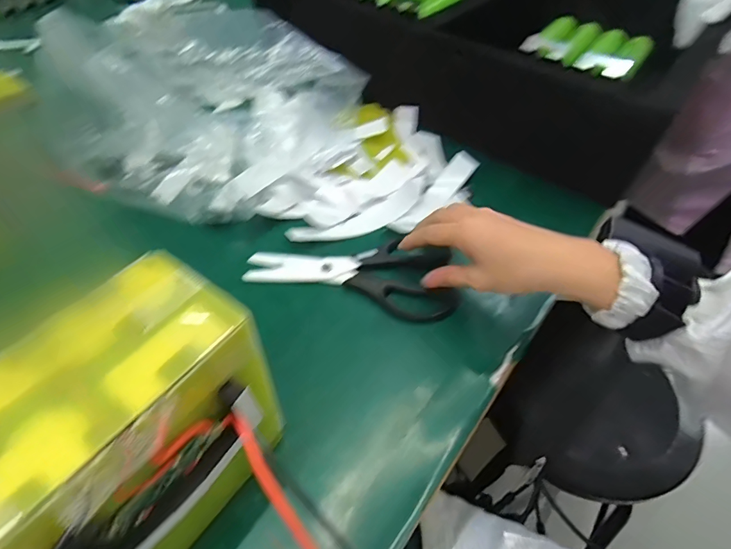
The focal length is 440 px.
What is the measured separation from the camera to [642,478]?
1.864ft

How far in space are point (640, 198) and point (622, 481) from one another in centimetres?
56.3

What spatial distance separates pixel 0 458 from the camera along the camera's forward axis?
162mm

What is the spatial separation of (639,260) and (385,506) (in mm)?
242

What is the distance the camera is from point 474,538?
1.403 feet

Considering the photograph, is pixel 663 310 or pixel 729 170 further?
pixel 729 170

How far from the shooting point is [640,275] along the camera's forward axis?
0.293 metres

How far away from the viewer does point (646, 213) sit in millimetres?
901

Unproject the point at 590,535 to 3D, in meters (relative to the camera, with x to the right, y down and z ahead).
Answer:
(0.335, 0.389, 0.650)

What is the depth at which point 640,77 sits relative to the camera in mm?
640

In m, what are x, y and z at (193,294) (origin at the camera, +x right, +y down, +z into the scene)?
(-0.082, 0.009, 0.209)

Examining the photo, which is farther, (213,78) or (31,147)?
(213,78)

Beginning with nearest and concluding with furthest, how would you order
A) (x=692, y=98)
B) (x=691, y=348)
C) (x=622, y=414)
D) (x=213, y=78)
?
(x=691, y=348), (x=213, y=78), (x=622, y=414), (x=692, y=98)

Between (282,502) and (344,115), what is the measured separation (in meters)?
0.440

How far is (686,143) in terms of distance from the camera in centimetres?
76.6

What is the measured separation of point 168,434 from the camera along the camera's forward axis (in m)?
0.188

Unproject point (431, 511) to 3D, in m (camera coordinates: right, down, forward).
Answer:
(0.069, 0.246, 0.453)

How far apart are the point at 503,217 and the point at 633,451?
0.457 m

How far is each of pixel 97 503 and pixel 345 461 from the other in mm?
167

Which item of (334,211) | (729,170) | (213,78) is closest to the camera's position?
(334,211)

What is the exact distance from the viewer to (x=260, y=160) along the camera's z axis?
17.87 inches

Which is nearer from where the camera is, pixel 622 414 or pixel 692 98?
pixel 622 414

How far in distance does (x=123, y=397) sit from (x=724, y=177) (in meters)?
1.016
